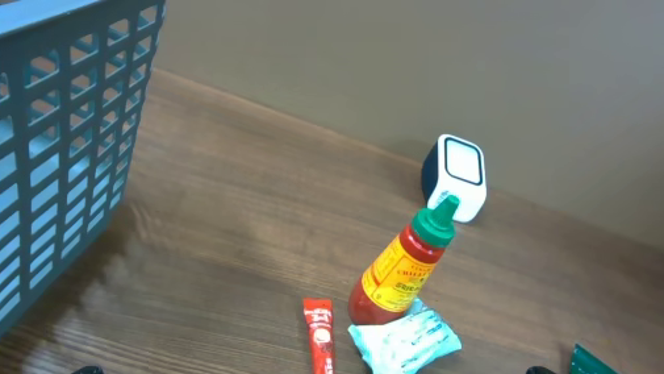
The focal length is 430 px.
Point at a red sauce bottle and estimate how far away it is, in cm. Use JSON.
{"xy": [391, 282], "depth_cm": 43.4}
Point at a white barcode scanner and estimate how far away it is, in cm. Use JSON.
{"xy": [452, 169], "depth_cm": 68.4}
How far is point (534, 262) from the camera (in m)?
0.708
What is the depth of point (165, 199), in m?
0.513
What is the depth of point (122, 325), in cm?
38.7
